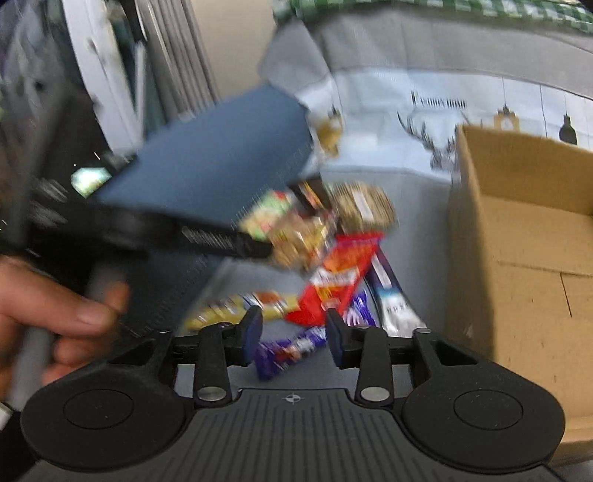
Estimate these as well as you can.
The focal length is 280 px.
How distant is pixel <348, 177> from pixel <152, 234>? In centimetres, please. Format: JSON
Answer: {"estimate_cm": 38.9}
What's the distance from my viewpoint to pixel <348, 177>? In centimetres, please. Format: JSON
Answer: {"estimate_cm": 46.0}
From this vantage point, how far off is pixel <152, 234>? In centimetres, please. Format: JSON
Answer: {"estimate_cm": 12.8}
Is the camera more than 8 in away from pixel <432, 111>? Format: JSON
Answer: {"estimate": true}
